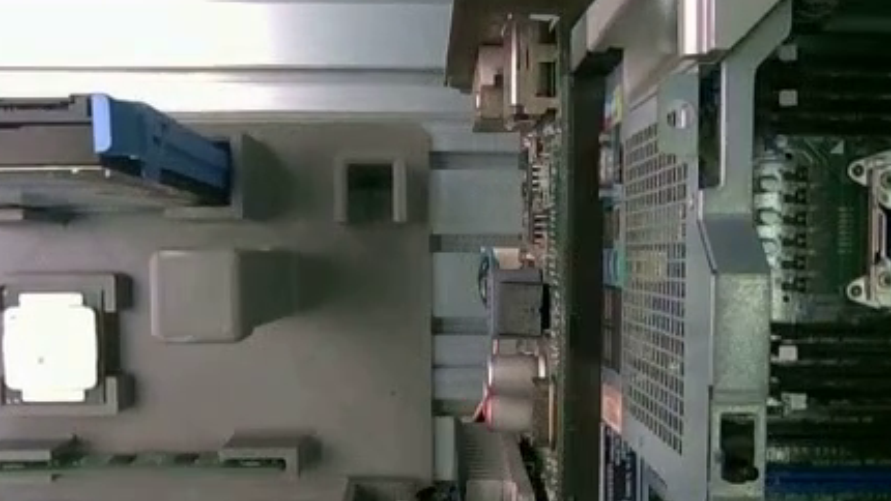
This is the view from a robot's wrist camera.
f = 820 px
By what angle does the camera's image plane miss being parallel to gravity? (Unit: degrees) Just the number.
89
